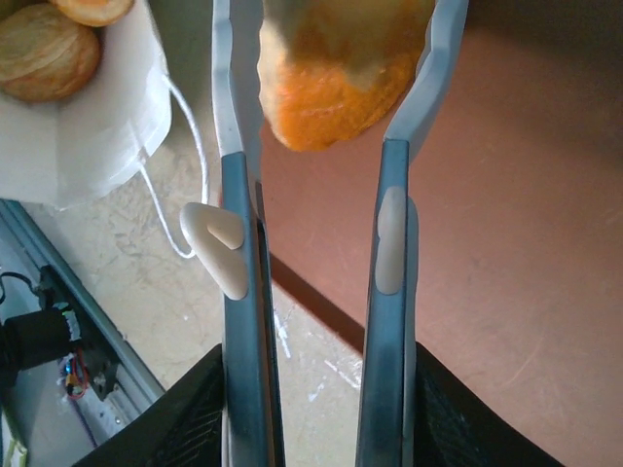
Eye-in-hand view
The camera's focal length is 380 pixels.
* **depth at pixel (611,273):** 142 millimeters
* **nearer to lens (pixel (197,307) / pixel (537,155)):** Pixel (537,155)
* **pixel (594,364) or pixel (237,168) farther away:** Pixel (594,364)
* **depth of pixel (506,85):** 156 millimeters
